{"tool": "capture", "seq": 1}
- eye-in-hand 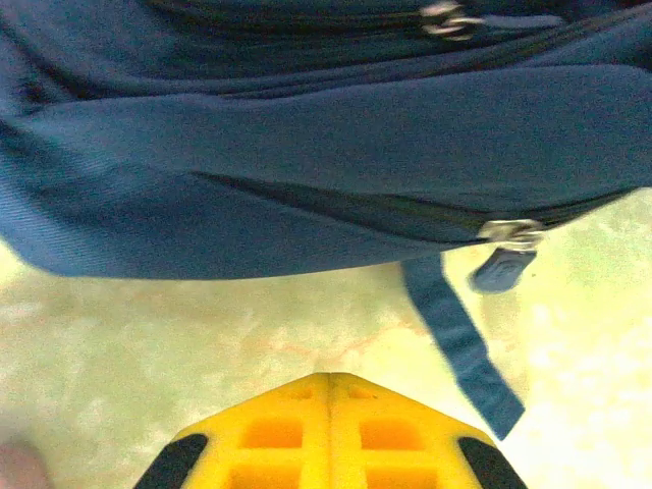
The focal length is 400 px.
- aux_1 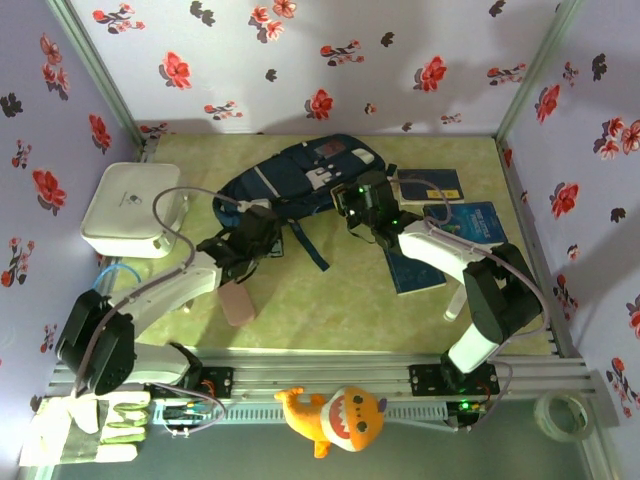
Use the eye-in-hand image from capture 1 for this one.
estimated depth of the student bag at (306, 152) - 84mm
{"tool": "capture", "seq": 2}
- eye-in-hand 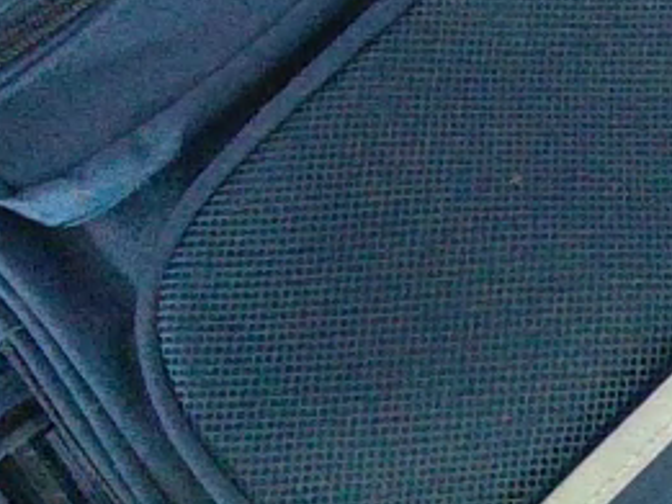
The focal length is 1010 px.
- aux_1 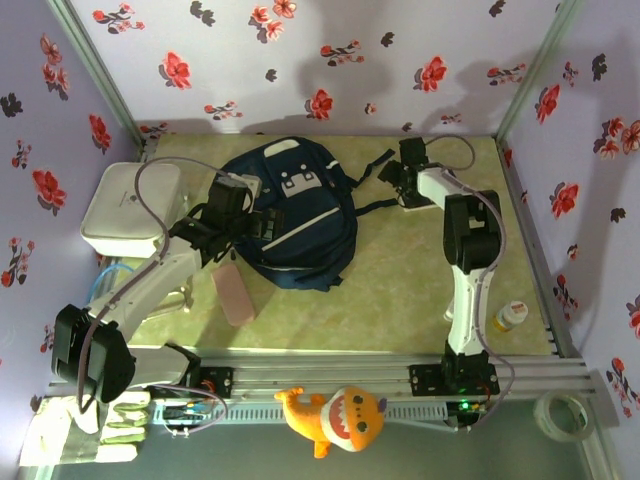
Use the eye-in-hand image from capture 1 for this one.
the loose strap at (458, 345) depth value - 224mm
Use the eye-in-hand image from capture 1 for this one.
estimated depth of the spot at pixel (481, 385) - 222mm
